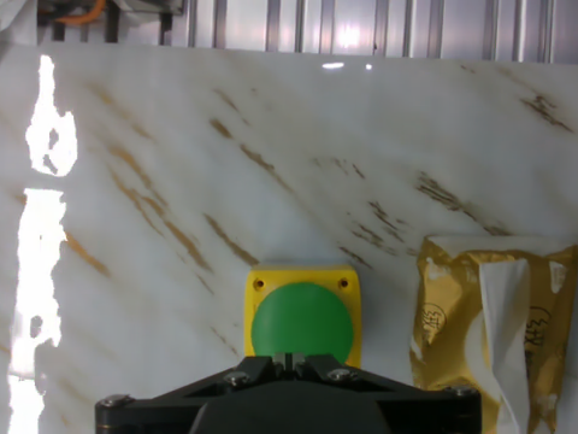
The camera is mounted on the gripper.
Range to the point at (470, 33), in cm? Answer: ~39.9 cm.
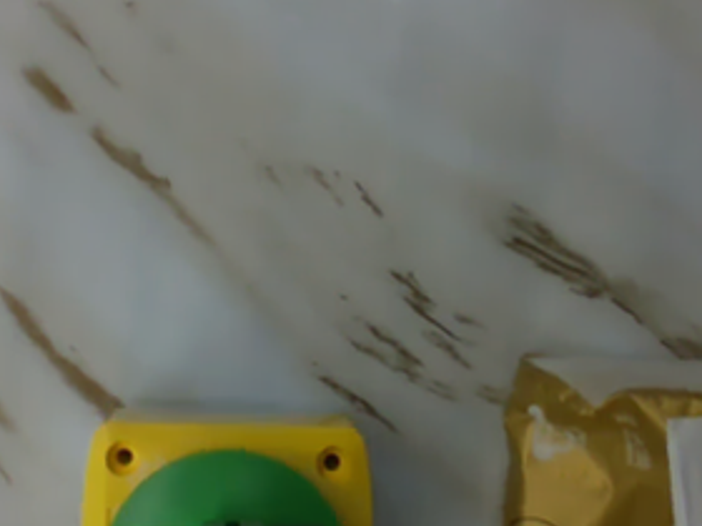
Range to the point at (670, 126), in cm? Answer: ~36.8 cm.
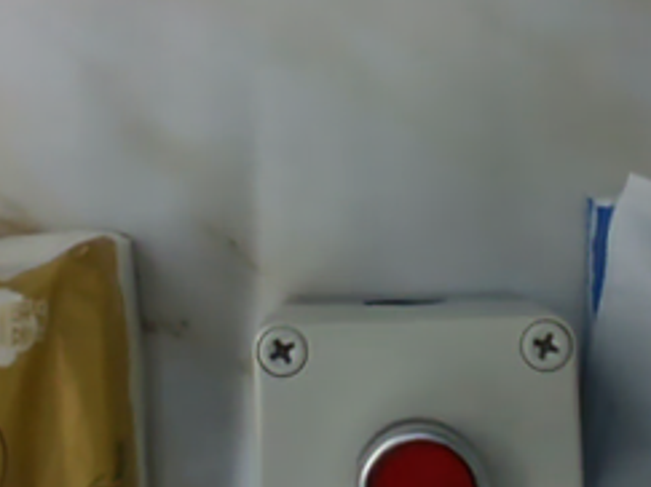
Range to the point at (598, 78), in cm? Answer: ~35.8 cm.
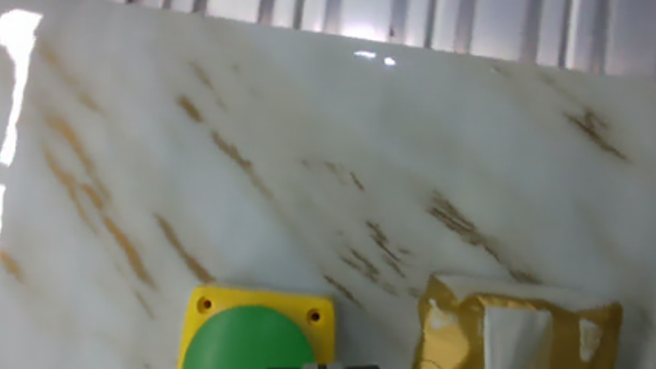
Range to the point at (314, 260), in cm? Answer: ~40.2 cm.
